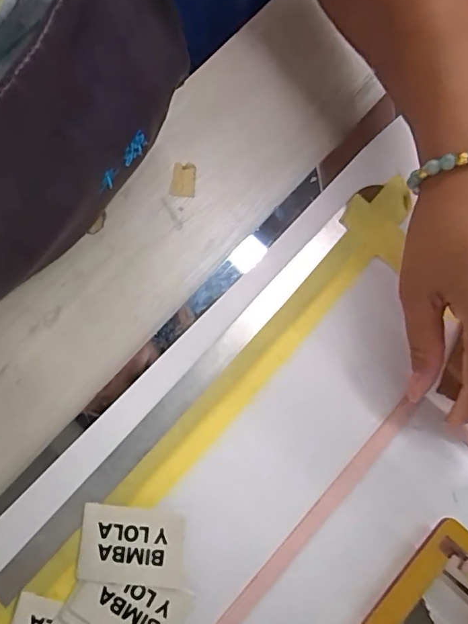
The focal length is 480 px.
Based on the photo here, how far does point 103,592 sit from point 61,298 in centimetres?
18.2

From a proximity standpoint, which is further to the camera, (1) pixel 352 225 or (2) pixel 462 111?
(1) pixel 352 225

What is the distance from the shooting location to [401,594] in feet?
0.852

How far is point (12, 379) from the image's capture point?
293 millimetres

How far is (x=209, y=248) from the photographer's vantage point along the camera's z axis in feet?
1.104

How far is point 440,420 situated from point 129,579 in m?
0.212

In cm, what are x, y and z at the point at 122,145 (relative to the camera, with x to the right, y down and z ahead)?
(-5.8, -8.5, 25.1)

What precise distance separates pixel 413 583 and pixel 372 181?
252mm

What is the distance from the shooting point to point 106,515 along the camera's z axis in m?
0.256

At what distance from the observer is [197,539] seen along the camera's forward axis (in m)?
0.263

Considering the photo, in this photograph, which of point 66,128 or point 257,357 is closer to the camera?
point 66,128

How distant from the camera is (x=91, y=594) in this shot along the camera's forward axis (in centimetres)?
24.3

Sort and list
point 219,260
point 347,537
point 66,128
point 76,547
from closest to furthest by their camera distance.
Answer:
point 66,128
point 76,547
point 347,537
point 219,260

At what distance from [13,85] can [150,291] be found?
6.52 inches

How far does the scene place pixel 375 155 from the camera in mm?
355

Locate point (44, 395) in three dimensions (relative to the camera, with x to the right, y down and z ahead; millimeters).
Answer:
(-123, 54, 293)

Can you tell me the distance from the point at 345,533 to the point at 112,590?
5.47 inches

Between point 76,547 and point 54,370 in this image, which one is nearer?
point 76,547

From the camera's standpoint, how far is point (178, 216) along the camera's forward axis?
0.338 metres

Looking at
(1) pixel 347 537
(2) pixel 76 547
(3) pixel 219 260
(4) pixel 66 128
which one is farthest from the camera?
(3) pixel 219 260

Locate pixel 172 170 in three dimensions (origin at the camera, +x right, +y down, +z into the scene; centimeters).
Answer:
(-4.5, -9.9, 34.6)

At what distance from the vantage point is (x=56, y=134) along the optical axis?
21.0cm

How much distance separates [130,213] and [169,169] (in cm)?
4.3
